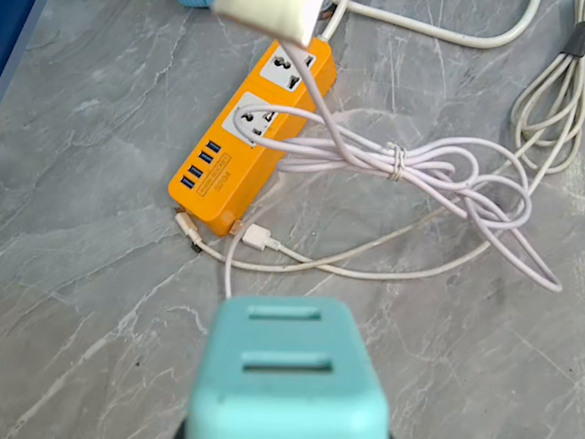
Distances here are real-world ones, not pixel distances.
Operator: distance between the spot at pixel (183, 65) and the spot at pixel (75, 169)?
Robot: 126 mm
Operator: Length of the straight line joining the spot at pixel (257, 145) and the spot at pixel (319, 285)?
Robot: 103 mm
Operator: Tell me: the spot at pixel (319, 285) or the spot at pixel (75, 169), which is nearer the camera?
Robot: the spot at pixel (319, 285)
Operator: Which is nearer to the camera, would you say: the spot at pixel (139, 225) or the spot at pixel (45, 112)?
Robot: the spot at pixel (139, 225)
Operator: For this photo, is the spot at pixel (257, 145) or the spot at pixel (183, 65) closer to the camera?
Robot: the spot at pixel (257, 145)
